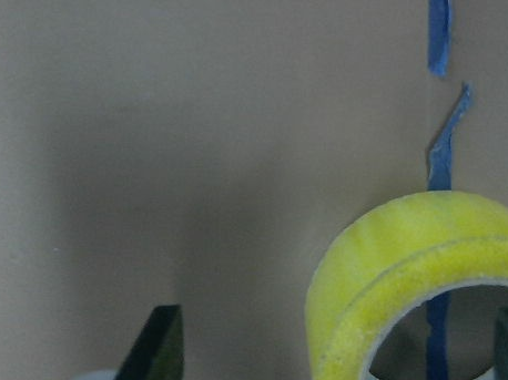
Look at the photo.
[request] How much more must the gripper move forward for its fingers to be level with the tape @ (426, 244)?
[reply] 15 millimeters
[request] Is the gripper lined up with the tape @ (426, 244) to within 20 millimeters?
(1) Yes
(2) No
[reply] 2
